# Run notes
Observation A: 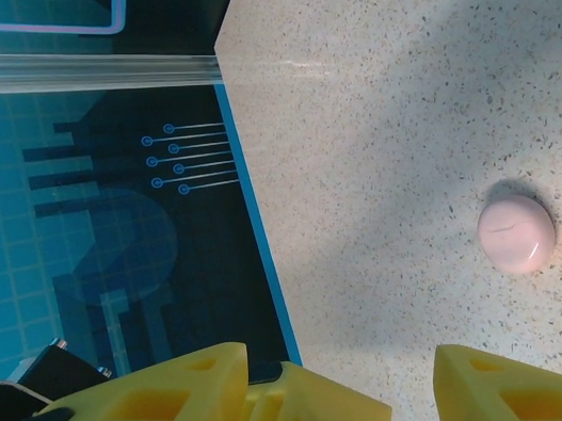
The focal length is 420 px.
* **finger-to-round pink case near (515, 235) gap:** 0.190 m
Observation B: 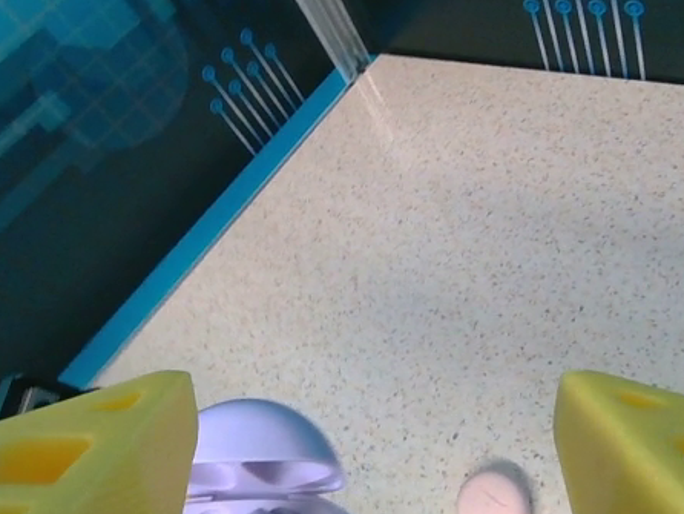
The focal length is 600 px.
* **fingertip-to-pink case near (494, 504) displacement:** 0.083 m right, 0.296 m down, 0.191 m forward
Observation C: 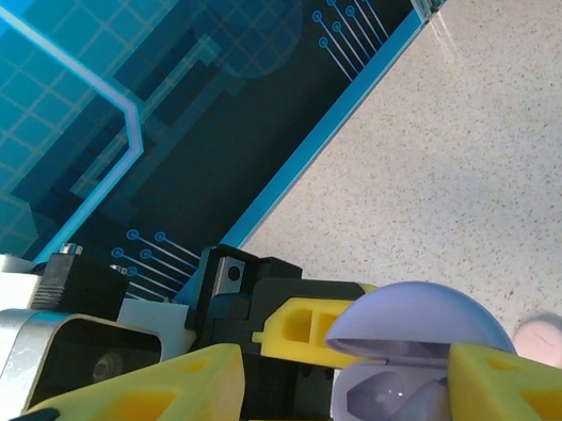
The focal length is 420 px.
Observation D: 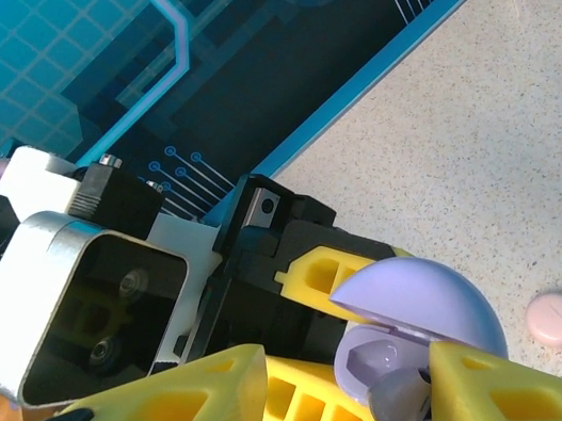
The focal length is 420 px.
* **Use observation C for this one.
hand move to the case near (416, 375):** 0.017 m right, 0.005 m down, 0.001 m forward
